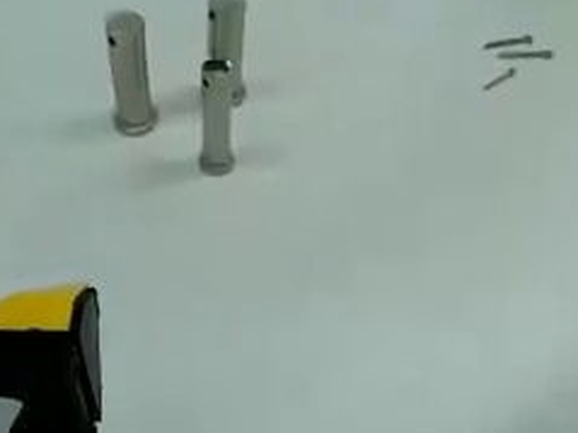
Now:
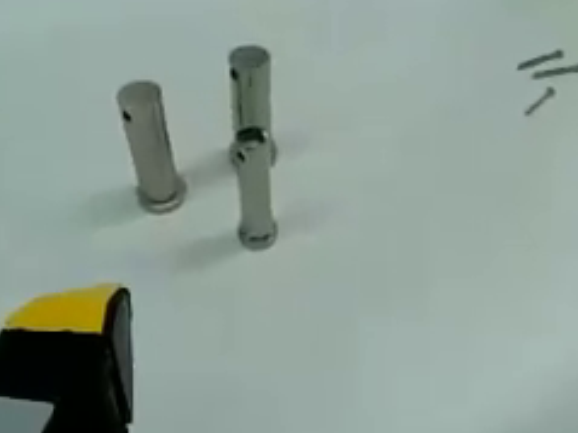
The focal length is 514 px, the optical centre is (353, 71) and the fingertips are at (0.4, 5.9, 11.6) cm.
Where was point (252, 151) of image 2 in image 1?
[216, 80]
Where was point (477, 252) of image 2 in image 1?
[420, 206]
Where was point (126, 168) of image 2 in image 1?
[106, 90]
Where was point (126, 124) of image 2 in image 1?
[111, 49]
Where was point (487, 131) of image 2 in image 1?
[449, 101]
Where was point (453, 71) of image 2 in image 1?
[424, 42]
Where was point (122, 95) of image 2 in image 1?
[109, 22]
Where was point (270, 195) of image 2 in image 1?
[230, 126]
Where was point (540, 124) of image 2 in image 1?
[500, 100]
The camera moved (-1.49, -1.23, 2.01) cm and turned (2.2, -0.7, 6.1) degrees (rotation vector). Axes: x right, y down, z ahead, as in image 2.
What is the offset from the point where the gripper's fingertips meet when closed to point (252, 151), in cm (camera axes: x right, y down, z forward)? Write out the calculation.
In image 1: (216, 80)
Lens distortion: small
With the camera's turn undone = (216, 80) rotated by (-2.2, 0.7, -6.1) degrees = (225, 114)
Parallax in y = 114 - 151 = -37 px
Pixels from centre = 114 - 71 = 43 px
Depth = (focal length * move down - pixels from centre * move ahead) / parallax = (514 * (-1.23) - 43 * 2.01) / (-37) = (-632.22 - 86.43) / (-37) = -718.65 / (-37) = 19.4 cm
Right of the camera = (x - centre x) * depth / focal length = (252 - 353) * 19.4 / 514 = -3.8 cm
Down from the camera = (y - centre y) * depth / focal length = (151 - 71) * 19.4 / 514 = 3.0 cm
Offset = (right, down, depth) - fingertips = (-3.8, 3.0, 19.4) - (0.4, 5.9, 11.6) = (-4.2, -2.9, 7.8) cm
Would closing now pinch that exact spot? no
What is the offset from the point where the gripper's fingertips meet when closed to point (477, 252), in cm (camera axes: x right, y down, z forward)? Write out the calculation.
In image 1: (420, 206)
Lens distortion: too large to triangulate
Depth by eye ≈ 23.0 cm
Right of the camera ≈ 5.9 cm
Down from the camera ≈ 8.7 cm
Offset = (right, down, depth) - fingertips = (5.9, 8.7, 23.0) - (0.4, 5.9, 11.6) = (5.5, 2.8, 11.4) cm
Would closing now pinch that exact spot? no
